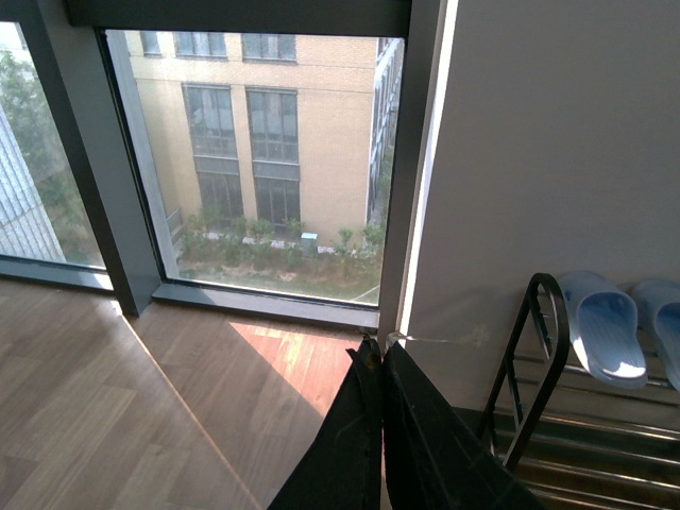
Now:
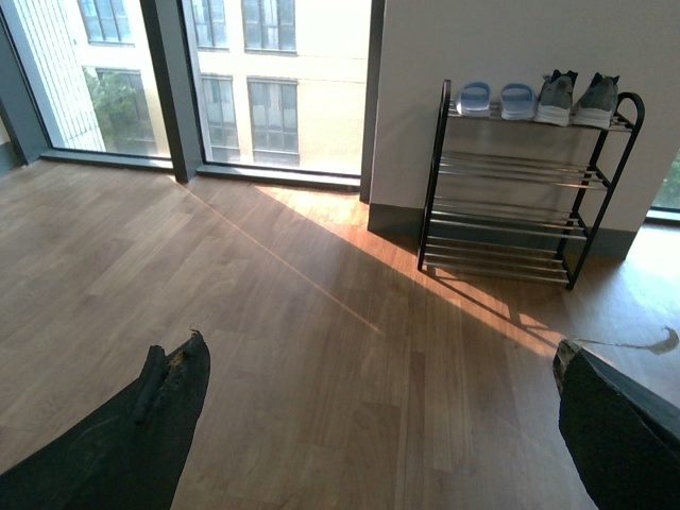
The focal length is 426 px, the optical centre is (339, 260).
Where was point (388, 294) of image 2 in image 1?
hidden
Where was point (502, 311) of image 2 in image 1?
hidden
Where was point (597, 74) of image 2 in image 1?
hidden
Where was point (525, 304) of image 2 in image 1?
hidden
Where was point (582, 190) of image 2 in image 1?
hidden
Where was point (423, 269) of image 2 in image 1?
hidden
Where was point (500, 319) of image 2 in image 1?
hidden
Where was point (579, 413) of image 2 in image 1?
on the gripper
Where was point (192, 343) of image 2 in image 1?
on the gripper
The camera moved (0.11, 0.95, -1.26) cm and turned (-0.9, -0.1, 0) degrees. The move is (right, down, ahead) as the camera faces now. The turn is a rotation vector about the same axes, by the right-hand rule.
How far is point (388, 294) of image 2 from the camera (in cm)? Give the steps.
Same point in image 1: hidden, so can't triangulate
Depth by eye: about 121.8 cm
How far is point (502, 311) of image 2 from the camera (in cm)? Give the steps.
Same point in image 1: hidden, so can't triangulate
Depth by eye: about 116.0 cm
